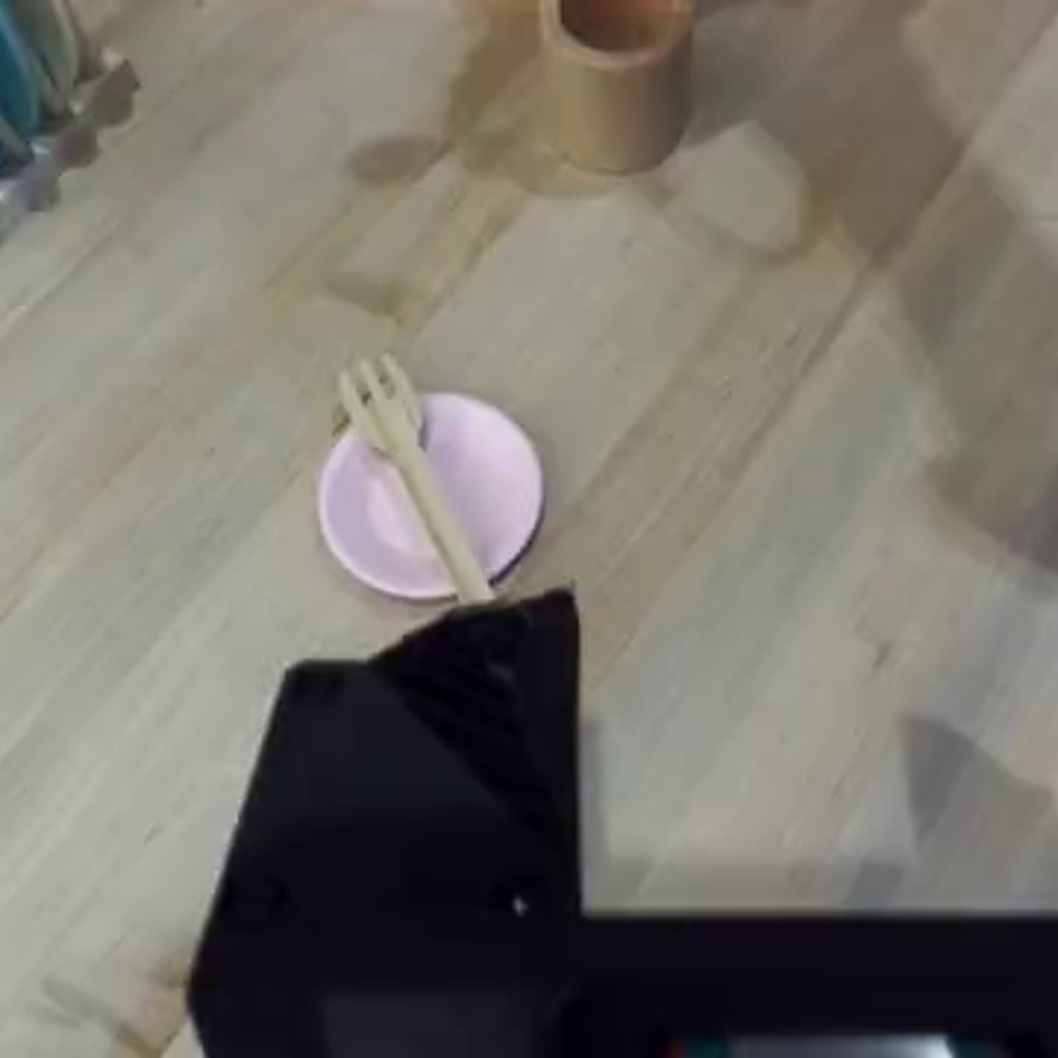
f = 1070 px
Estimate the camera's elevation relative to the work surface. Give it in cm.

35.2 centimetres

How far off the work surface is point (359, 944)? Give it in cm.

26.8 centimetres

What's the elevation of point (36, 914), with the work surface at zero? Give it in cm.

0.0 centimetres

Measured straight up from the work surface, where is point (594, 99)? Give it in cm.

4.0 centimetres

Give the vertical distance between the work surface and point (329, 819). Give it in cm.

25.8 centimetres

